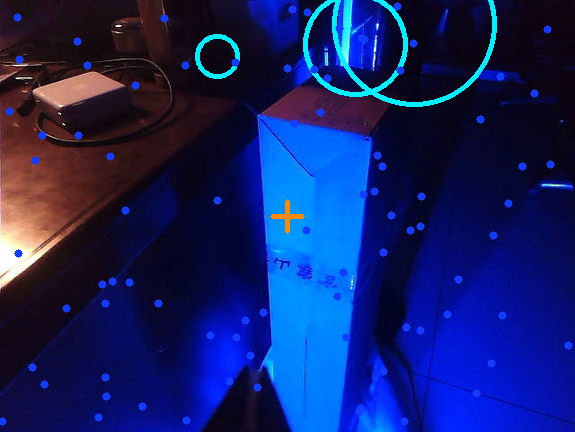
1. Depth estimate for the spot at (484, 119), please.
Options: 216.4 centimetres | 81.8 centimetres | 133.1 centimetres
216.4 centimetres
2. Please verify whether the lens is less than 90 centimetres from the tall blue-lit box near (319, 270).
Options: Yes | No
Yes
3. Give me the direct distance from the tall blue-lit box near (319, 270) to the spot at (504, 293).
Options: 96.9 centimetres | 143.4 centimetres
96.9 centimetres
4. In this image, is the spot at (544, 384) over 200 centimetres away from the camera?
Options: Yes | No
No
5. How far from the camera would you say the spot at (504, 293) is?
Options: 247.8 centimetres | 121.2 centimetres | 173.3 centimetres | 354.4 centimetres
121.2 centimetres
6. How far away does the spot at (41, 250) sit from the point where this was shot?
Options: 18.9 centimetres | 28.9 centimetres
28.9 centimetres
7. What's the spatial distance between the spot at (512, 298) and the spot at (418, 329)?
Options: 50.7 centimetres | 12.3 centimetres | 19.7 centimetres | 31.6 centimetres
31.6 centimetres
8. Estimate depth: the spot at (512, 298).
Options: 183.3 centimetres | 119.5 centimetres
119.5 centimetres
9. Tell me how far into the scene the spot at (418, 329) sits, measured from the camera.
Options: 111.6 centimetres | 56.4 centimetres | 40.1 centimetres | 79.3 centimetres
111.6 centimetres
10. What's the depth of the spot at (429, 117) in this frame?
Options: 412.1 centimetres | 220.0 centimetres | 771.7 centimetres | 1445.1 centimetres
220.0 centimetres
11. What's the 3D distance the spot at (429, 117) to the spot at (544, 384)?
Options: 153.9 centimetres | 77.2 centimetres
153.9 centimetres
